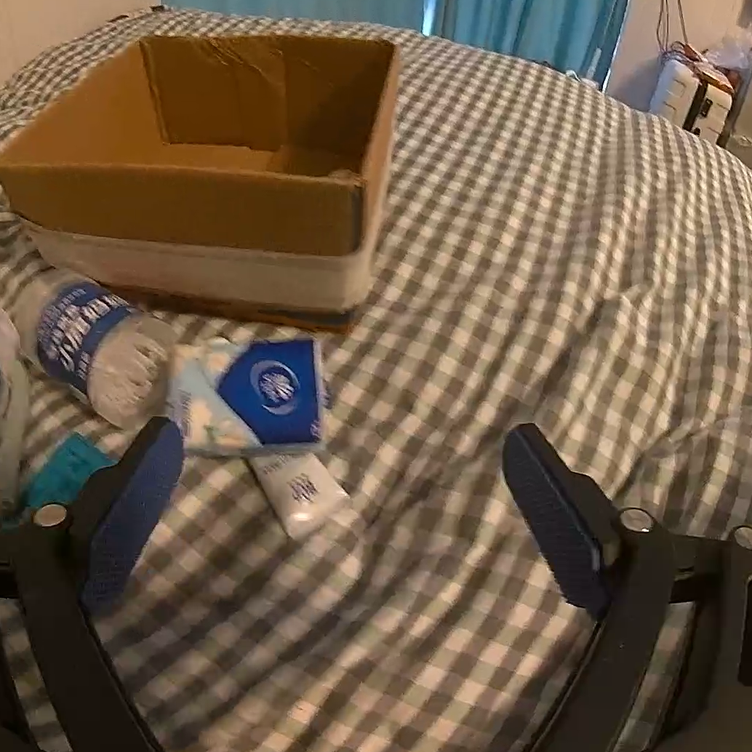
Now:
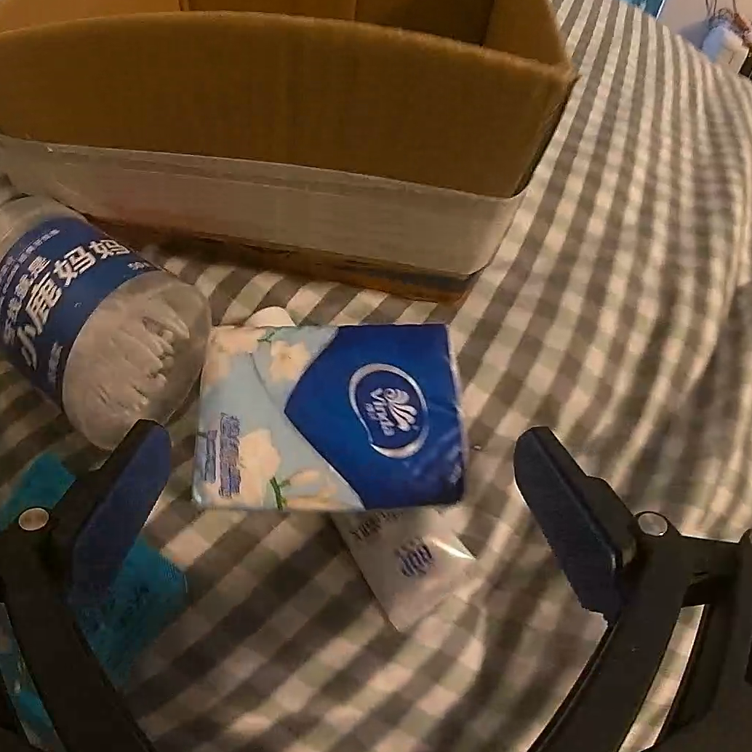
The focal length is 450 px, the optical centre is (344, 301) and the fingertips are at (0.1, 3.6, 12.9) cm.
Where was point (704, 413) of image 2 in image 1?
[544, 397]
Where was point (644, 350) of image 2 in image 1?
[494, 357]
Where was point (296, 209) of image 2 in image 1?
[228, 274]
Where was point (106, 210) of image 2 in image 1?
[110, 277]
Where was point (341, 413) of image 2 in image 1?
[248, 389]
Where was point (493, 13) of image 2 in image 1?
[378, 111]
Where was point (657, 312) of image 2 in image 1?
[508, 327]
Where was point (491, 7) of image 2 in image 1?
[377, 105]
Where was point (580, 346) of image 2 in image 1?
[434, 355]
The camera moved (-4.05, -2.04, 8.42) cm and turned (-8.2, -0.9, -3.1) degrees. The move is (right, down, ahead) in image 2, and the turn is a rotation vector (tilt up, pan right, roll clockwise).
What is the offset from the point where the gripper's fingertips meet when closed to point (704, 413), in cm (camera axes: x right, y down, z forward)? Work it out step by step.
In image 1: (544, 397)
Lens distortion: too large to triangulate
Depth by eye ~ 13.5 cm
Right of the camera ~ 14.6 cm
Down from the camera ~ 4.6 cm
Offset = (right, down, depth) - fingertips = (14.6, 4.6, 13.5) - (0.1, 3.6, 12.9) = (14.5, 1.0, 0.6) cm
Is that point where the fingertips would close? no
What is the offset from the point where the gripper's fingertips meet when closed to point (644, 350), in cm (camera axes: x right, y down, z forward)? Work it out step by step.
In image 1: (494, 357)
Lens distortion: too large to triangulate
Depth by eye ~ 15.9 cm
Right of the camera ~ 12.7 cm
Down from the camera ~ 2.1 cm
Offset = (right, down, depth) - fingertips = (12.7, 2.1, 15.9) - (0.1, 3.6, 12.9) = (12.6, -1.5, 3.0) cm
Is that point where the fingertips would close? no
